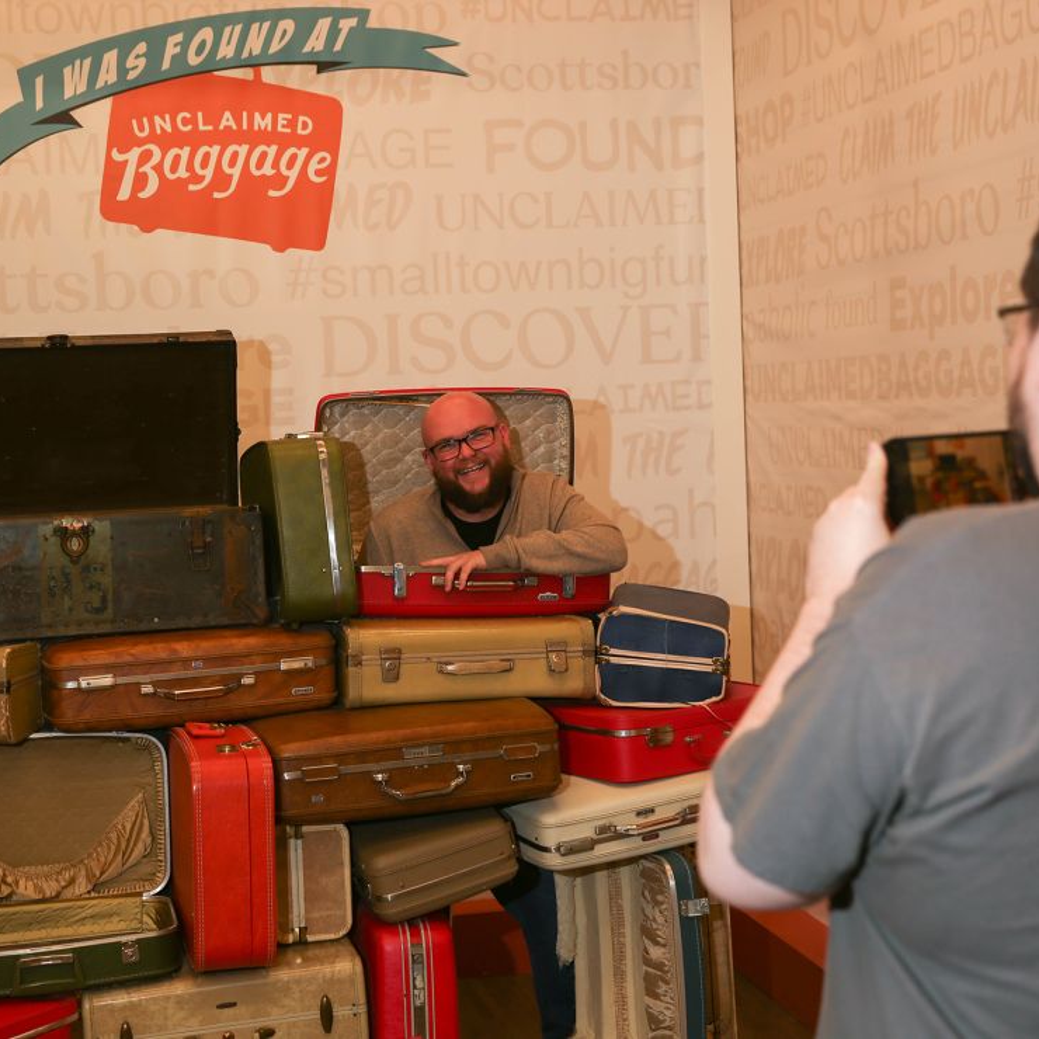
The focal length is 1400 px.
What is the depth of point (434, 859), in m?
3.230
